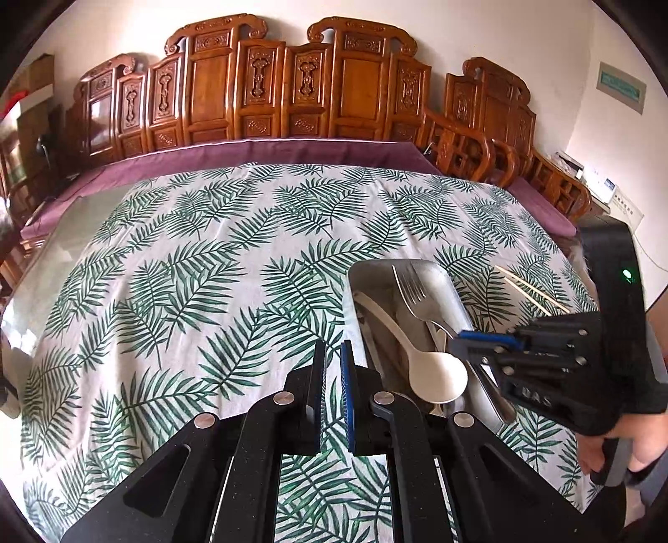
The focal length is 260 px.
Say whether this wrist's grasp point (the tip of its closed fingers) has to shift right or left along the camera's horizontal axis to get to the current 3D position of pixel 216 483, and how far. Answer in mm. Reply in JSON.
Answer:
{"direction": "left", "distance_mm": 33}

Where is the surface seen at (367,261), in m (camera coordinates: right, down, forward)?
(0.036, -0.025, 0.279)

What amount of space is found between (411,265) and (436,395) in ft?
0.493

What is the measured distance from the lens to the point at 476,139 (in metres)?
0.672

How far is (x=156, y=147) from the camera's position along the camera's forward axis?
924 millimetres

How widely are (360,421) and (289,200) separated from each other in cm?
42.8

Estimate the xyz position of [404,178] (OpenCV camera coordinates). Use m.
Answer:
(0.170, -0.253, 0.563)

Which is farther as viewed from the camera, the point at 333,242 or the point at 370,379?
the point at 333,242

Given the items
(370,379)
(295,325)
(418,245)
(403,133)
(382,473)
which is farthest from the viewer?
(403,133)

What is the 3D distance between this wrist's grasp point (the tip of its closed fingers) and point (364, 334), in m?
0.145

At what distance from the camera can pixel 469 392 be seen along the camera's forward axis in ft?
0.707

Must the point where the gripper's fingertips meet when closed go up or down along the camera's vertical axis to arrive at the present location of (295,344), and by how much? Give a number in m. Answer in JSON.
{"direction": "down", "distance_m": 0.028}

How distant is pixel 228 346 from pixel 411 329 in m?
0.205

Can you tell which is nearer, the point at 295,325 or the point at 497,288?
the point at 295,325

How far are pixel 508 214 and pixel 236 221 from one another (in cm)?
63.9

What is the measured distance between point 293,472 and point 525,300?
41.6 centimetres

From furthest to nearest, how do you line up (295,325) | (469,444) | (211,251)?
(211,251)
(295,325)
(469,444)

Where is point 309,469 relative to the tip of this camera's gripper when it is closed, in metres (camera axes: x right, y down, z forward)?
(-0.021, 0.126, 0.051)

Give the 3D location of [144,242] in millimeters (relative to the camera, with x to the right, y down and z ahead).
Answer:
(-317, -71, 341)

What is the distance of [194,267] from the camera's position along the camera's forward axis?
0.317m

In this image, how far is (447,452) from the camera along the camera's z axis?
2.38 inches

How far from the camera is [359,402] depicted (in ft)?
0.259

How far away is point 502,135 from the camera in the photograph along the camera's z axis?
3.492ft

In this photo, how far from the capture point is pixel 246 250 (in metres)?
0.349

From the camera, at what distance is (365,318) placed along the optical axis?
28.3 cm

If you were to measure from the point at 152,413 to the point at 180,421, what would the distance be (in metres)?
0.034

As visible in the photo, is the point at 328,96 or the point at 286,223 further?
the point at 328,96
